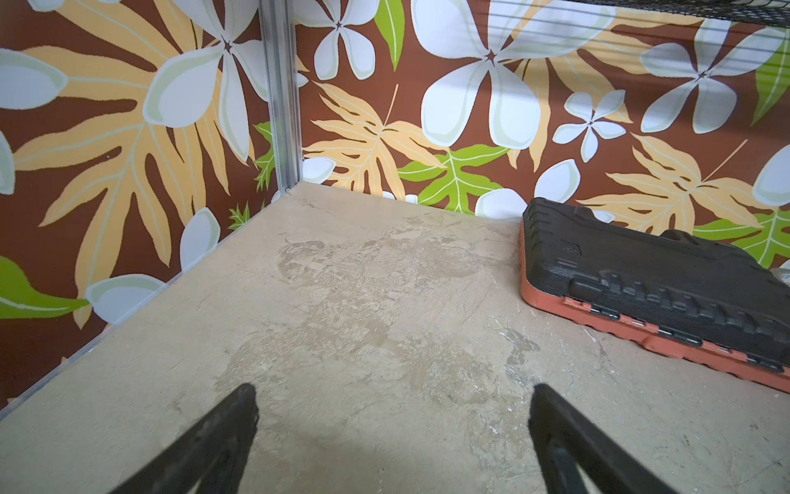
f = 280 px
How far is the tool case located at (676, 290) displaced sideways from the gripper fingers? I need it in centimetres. right 27.2 cm
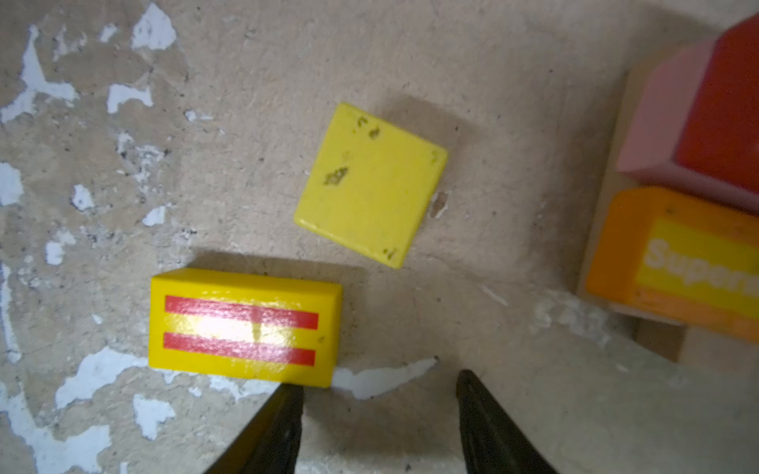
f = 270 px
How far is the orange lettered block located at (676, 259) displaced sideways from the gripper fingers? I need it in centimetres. right 7.2 cm
